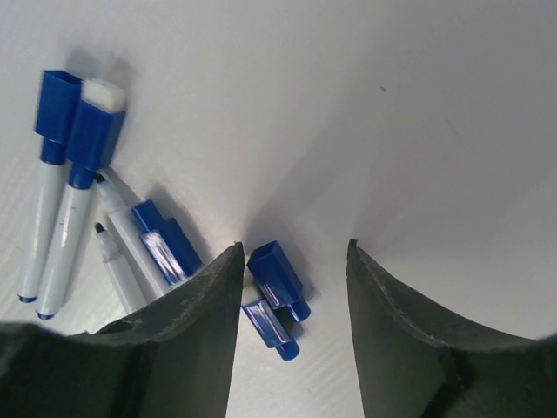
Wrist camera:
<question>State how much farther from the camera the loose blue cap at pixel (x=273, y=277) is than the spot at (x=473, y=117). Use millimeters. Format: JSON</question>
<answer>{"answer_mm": 23}</answer>
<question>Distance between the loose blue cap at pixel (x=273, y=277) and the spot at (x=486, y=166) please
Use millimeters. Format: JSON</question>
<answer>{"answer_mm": 89}</answer>
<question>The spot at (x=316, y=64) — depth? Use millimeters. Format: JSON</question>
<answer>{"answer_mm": 128}</answer>
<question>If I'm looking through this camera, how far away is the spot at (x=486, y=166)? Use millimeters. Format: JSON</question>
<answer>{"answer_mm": 131}</answer>
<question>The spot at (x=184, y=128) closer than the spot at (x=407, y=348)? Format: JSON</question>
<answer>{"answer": false}</answer>
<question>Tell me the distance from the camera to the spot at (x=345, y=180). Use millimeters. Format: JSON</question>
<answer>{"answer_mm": 140}</answer>
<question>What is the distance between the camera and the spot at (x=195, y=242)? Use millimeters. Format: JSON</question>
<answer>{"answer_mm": 158}</answer>
